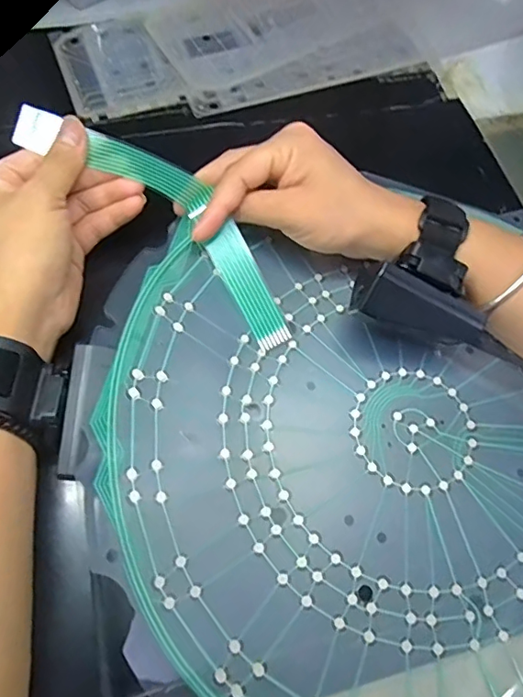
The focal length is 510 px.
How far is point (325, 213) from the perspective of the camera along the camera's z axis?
29.4cm

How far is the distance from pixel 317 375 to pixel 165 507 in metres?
0.12

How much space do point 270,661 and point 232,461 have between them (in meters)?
0.10

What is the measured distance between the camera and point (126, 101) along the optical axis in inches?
15.25

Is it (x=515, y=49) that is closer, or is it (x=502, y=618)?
(x=502, y=618)

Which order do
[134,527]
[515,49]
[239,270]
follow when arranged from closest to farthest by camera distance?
[134,527], [239,270], [515,49]

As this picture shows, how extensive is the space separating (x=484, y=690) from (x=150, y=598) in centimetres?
17.0

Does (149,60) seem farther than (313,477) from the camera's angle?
Yes

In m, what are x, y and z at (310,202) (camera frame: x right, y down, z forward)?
(0.028, -0.083, 0.294)

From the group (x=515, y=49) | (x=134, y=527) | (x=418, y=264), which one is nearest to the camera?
(x=134, y=527)

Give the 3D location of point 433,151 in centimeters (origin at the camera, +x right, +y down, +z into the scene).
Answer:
(13.1, -15.0, 39.3)

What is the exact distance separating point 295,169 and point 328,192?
0.02m

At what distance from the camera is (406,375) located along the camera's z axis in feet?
1.03

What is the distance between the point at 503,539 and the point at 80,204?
310mm

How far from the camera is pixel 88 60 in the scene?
39.9cm

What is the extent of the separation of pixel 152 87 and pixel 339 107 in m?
0.14

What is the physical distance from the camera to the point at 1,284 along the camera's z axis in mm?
248

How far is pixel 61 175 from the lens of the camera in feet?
0.92

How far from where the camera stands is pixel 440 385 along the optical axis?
1.032 feet

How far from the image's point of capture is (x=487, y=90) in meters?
0.42

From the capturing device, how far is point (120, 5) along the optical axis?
42.5cm

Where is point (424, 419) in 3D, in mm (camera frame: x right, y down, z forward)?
(97, 42, 306)

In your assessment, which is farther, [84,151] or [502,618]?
[84,151]
